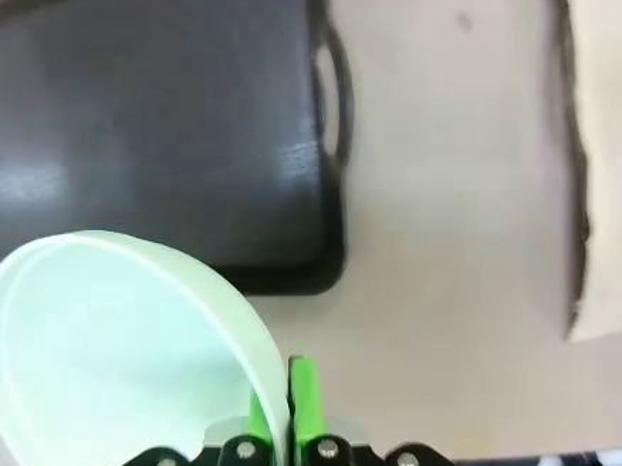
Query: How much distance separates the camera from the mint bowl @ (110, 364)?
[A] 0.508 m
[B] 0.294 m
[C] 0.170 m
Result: [C] 0.170 m
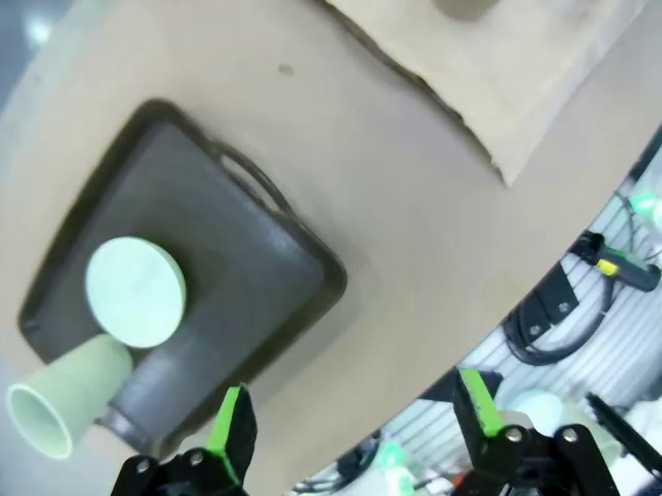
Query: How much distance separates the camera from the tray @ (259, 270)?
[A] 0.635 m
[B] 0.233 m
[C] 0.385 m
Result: [C] 0.385 m
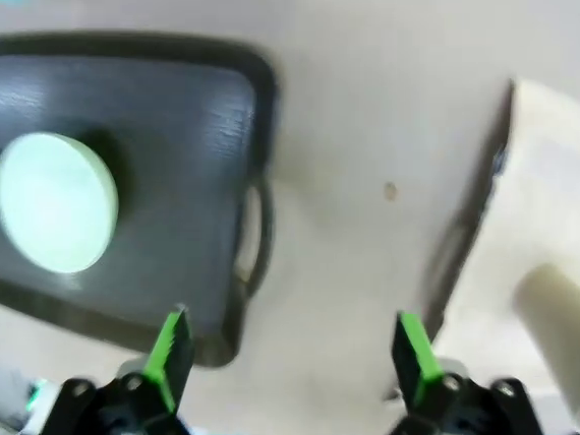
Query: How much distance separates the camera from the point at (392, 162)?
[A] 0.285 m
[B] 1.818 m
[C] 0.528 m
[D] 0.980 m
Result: [A] 0.285 m
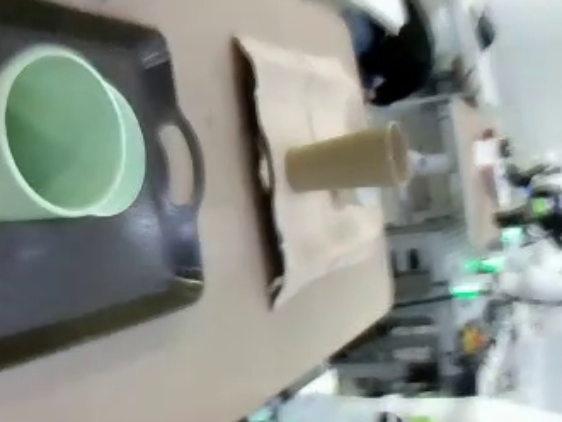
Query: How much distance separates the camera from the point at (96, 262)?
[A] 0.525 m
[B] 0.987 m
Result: [A] 0.525 m
